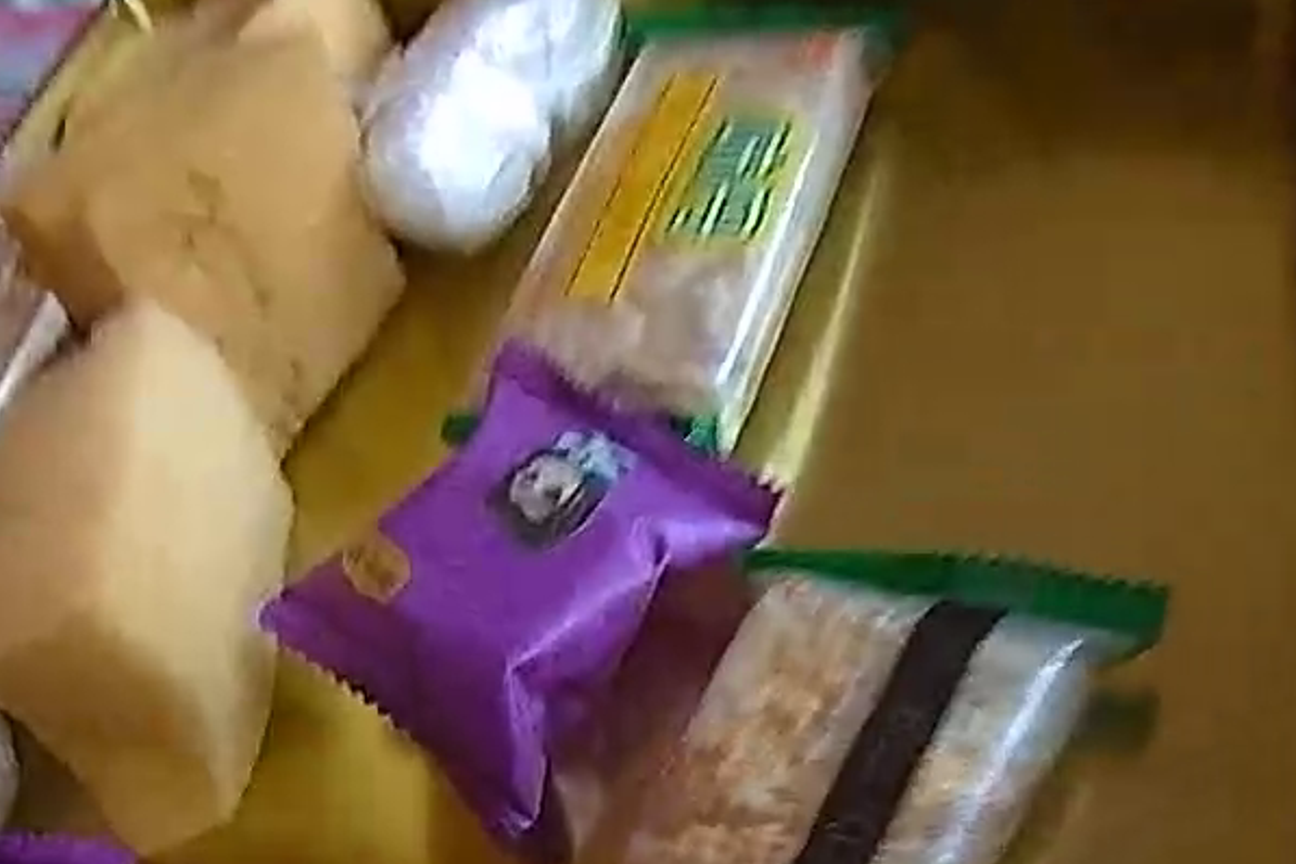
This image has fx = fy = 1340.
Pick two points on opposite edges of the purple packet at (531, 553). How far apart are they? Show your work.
True size ≈ 6.0 cm
Endpoints: (411, 734), (628, 409)
Size in pixels = √((628 − 411)² + (734 − 409)²) = 391 px
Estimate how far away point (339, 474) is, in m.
0.243
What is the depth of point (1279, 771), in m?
0.180
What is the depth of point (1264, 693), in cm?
18.6
